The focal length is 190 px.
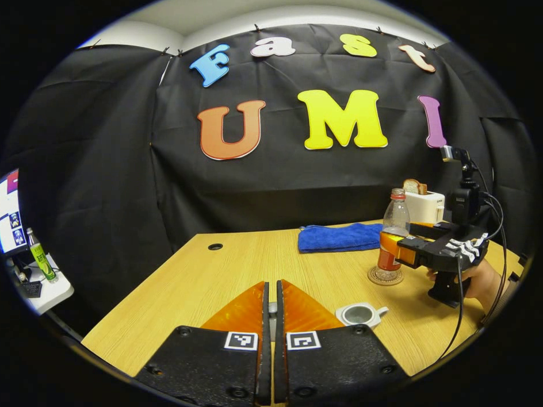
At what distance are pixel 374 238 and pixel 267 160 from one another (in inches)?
19.28

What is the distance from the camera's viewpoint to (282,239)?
0.64m

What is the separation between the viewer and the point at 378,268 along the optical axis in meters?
0.34

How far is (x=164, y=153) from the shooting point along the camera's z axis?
0.70m

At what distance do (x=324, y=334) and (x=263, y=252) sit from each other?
49.4cm

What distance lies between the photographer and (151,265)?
655mm

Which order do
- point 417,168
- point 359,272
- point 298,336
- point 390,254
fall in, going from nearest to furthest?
1. point 298,336
2. point 390,254
3. point 359,272
4. point 417,168

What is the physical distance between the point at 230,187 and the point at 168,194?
0.31 meters

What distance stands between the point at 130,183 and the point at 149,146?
214 mm

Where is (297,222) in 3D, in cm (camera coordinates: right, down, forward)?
(10.1, 8.4, 71.6)

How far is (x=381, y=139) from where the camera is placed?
1.953ft

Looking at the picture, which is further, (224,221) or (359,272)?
(224,221)

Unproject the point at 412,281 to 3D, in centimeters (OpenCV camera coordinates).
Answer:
(30.8, 19.4, 28.0)

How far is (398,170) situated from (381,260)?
49.2 centimetres

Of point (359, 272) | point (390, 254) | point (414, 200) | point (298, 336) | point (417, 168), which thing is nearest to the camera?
point (298, 336)

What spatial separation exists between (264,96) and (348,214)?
2.168ft

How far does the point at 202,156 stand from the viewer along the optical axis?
0.70 metres

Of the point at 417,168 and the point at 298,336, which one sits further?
the point at 417,168

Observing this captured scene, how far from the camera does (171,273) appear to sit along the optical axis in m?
0.42

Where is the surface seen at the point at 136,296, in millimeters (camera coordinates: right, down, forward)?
(-321, 247, 289)

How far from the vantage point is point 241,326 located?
3.16 inches

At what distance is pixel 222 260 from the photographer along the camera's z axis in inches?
19.95

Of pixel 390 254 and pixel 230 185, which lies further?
pixel 230 185
